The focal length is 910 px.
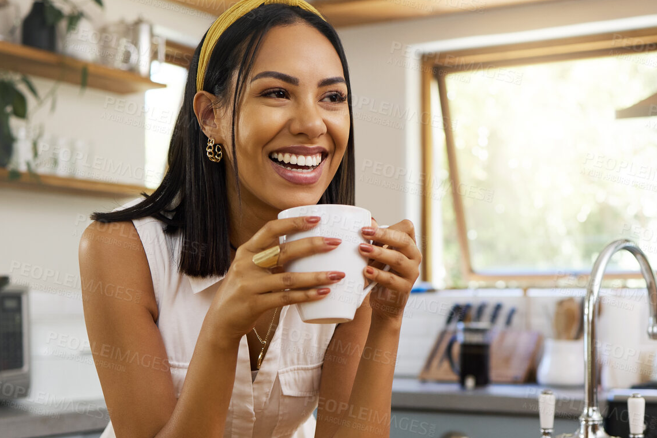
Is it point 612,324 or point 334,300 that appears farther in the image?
point 612,324

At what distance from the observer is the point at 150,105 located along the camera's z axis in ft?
12.7

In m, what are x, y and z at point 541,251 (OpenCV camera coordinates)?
(0.95, 0.14, 4.00)

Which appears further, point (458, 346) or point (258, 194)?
point (458, 346)

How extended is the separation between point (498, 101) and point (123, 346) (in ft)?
10.5

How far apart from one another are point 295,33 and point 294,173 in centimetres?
22

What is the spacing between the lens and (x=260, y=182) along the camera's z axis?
4.04 ft

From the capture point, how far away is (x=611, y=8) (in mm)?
3693

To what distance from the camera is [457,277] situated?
417 centimetres

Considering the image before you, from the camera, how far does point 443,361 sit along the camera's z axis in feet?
11.5

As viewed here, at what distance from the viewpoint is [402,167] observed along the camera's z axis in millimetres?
4078

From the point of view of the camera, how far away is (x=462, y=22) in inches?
158

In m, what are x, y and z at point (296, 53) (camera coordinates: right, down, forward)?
(-0.04, -0.23, 1.27)

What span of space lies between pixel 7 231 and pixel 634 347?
2.27 metres

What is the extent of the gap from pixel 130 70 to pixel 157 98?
515 mm

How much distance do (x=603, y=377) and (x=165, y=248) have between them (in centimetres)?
219

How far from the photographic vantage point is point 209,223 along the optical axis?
4.50 ft

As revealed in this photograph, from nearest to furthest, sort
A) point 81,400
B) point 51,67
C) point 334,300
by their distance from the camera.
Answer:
1. point 334,300
2. point 81,400
3. point 51,67

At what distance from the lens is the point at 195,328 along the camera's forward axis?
1313 mm

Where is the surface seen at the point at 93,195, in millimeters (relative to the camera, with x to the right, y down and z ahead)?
(-884, -87, 3453)

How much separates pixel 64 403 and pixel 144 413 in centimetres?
158

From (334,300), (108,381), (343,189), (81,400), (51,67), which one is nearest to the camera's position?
(334,300)

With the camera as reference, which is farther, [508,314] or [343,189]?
[508,314]
